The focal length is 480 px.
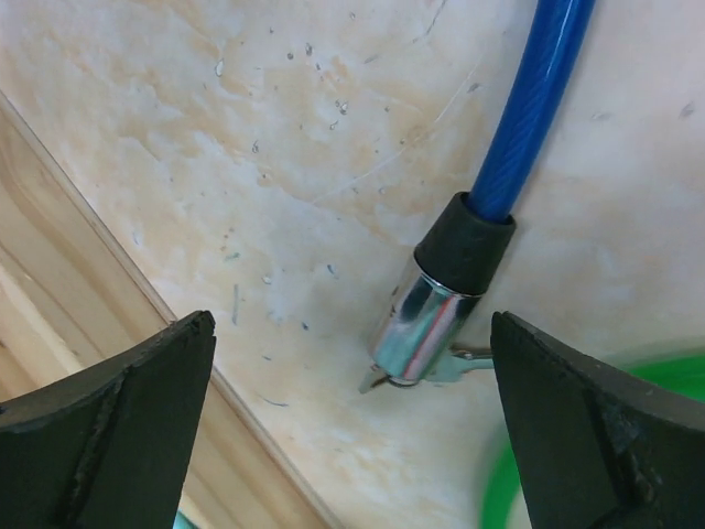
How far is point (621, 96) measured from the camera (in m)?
0.116

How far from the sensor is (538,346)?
11.5 centimetres

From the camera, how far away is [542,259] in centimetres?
14.3

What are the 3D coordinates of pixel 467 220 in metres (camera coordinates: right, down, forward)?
(0.031, -0.012, 0.129)

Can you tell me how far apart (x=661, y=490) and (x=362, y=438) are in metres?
0.162

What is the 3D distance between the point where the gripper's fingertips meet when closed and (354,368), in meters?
0.059

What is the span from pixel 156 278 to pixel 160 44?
0.116m

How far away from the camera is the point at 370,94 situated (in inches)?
5.79

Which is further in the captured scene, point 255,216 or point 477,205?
point 255,216

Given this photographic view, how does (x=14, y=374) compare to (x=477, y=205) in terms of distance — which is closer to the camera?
(x=477, y=205)

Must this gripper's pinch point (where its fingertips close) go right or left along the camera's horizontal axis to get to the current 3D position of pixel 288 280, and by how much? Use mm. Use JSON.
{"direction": "left", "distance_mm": 27}

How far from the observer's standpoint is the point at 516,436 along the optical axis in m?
0.128

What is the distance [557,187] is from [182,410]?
11.7 centimetres

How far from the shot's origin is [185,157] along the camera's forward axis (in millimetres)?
198

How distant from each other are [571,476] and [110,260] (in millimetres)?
228

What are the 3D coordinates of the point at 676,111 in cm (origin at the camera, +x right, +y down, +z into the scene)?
(7.7, -3.6, 11.2)

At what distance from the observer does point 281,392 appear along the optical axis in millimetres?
234

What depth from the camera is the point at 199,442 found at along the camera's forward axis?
0.231 m

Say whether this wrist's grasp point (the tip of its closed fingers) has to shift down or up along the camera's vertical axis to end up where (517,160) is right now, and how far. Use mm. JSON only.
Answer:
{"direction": "up", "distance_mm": 46}

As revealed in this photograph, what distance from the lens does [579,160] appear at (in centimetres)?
12.6

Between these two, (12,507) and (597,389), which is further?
(597,389)

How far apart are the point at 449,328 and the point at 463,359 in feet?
0.107

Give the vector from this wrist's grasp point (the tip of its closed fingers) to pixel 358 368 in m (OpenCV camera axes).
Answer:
(0.003, 0.025, 0.052)

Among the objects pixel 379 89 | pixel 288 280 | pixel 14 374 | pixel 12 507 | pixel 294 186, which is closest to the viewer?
pixel 12 507

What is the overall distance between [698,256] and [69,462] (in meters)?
0.146

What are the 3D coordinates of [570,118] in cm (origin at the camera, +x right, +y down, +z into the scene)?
(5.7, -3.8, 12.3)

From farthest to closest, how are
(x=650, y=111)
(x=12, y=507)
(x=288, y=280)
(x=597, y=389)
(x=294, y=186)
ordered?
1. (x=288, y=280)
2. (x=294, y=186)
3. (x=650, y=111)
4. (x=597, y=389)
5. (x=12, y=507)
